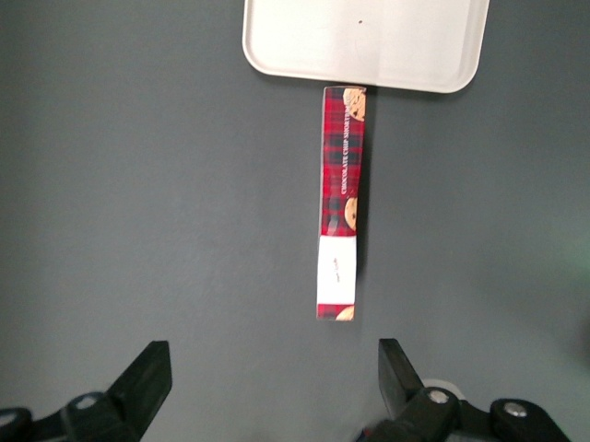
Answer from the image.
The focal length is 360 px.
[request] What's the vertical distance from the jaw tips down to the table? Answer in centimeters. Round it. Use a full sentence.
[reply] The fingertips are 29 centimeters off the table.
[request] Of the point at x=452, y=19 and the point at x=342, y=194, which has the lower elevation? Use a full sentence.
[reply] The one that's lower is the point at x=452, y=19.
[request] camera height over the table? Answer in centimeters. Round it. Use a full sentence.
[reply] The lens's height over the table is 44 centimeters.
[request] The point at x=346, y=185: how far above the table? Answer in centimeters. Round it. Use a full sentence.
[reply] Relative to the table, the height of the point at x=346, y=185 is 9 centimeters.
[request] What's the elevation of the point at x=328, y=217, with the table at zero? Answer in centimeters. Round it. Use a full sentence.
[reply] The point at x=328, y=217 is 9 centimeters above the table.
